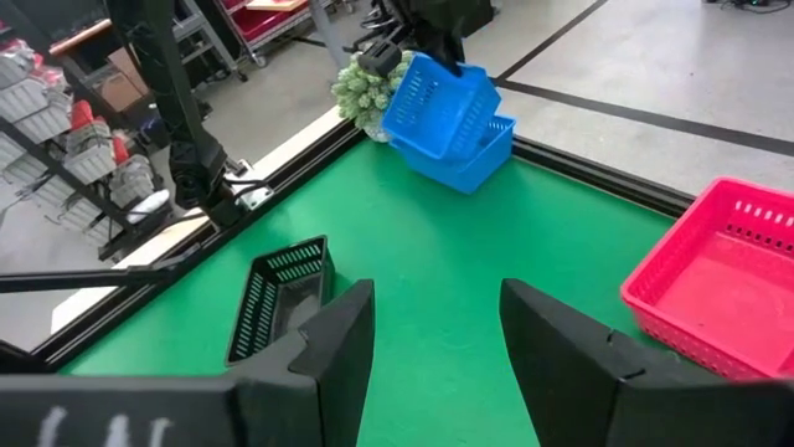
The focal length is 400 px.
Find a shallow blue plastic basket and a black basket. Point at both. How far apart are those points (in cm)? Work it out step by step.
Shallow blue plastic basket: pixel (442, 107), depth: about 53.6 cm
Black basket: pixel (290, 277), depth: about 54.1 cm
Gap across the image: about 30.4 cm
Depth gap = 54.1 - 53.6 = 0.5 cm
Total distance = sqrt(gap across the image^2 + depth gap^2) = sqrt(30.4^2 + 0.5^2) = 30.4 cm
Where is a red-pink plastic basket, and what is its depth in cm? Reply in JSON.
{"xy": [707, 291], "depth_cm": 34.3}
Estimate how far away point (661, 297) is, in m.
0.35
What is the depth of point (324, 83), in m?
3.24
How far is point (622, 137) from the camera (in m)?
1.67
